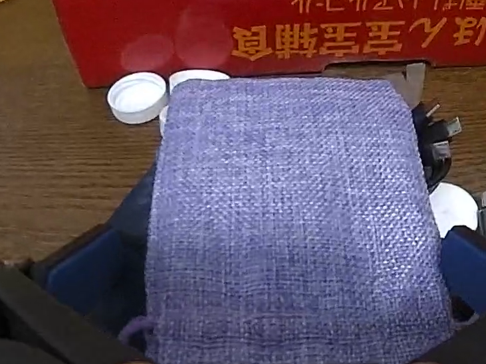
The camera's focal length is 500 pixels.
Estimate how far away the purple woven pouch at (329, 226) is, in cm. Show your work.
Physical size: about 9.1 cm
Edges: (148, 228), (435, 226)
Size in the image = sqrt((435 - 148)^2 + (228 - 226)^2) = 287 px
Distance = focal length * physical size / size in the image = 500 * 9.1 / 287 = 15.9 cm
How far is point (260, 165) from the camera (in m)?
0.166
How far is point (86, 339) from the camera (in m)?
0.067
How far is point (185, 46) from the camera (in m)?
0.238
